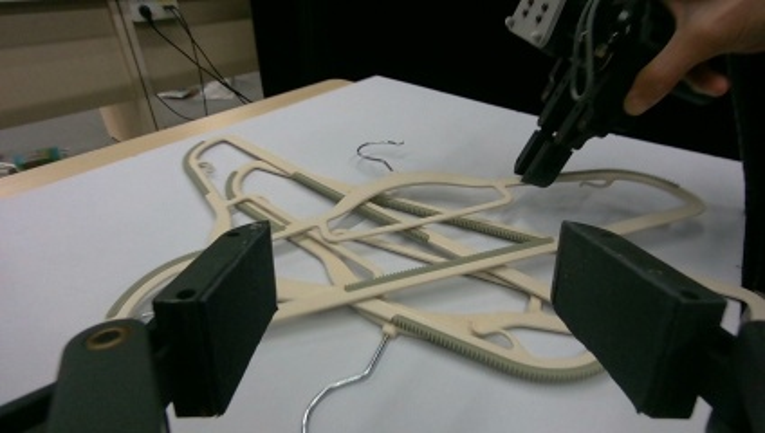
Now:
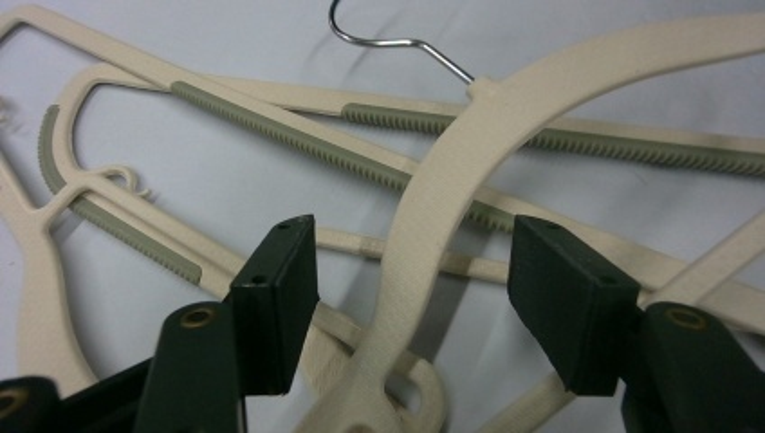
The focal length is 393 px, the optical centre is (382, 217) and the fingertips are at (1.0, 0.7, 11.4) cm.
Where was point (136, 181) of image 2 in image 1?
[267, 201]
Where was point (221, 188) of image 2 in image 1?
[305, 210]
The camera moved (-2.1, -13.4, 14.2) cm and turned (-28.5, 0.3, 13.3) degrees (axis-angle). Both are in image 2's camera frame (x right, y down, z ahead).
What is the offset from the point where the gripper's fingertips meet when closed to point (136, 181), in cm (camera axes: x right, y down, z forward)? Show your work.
Match in image 1: (267, 201)
Lens distortion: small
With the camera's turn undone = (267, 201) rotated by (28.5, -0.3, -13.3) degrees = (223, 18)
Parallax in y = 18 - 181 = -163 px
Pixels from centre = 18 - 217 = -199 px
Depth = (focal length * move down - pixels from centre * move ahead) / parallax = (393 * (-13.4) - (-199) * 14.2) / (-163) = (-5266.2 - (-2825.8)) / (-163) = -2440.4 / (-163) = 15.0 cm
Right of the camera = (x - centre x) * depth / focal length = (136 - 382) * 15.0 / 393 = -9.4 cm
Down from the camera = (y - centre y) * depth / focal length = (181 - 217) * 15.0 / 393 = -1.4 cm
From the fingertips = (right, down, depth) - fingertips = (-9.4, -1.4, 15.0) - (1.0, 0.7, 11.4) = (-10.4, -2.1, 3.6) cm
Between the fingers? no
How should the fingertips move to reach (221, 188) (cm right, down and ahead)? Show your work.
Match in image 1: (305, 210)
Lens distortion: small
With the camera's turn undone = (305, 210) rotated by (28.5, -0.3, -13.3) degrees = (268, 19)
Parallax in y = 19 - 188 = -169 px
Pixels from centre = 19 - 217 = -198 px
Depth = (focal length * move down - pixels from centre * move ahead) / parallax = (393 * (-13.4) - (-198) * 14.2) / (-169) = (-5266.2 - (-2811.6)) / (-169) = -2454.6 / (-169) = 14.5 cm
Right of the camera = (x - centre x) * depth / focal length = (221 - 382) * 14.5 / 393 = -5.9 cm
Down from the camera = (y - centre y) * depth / focal length = (188 - 217) * 14.5 / 393 = -1.1 cm
From the fingertips = (right, down, depth) - fingertips = (-5.9, -1.1, 14.5) - (1.0, 0.7, 11.4) = (-6.9, -1.8, 3.1) cm
Between the fingers? no
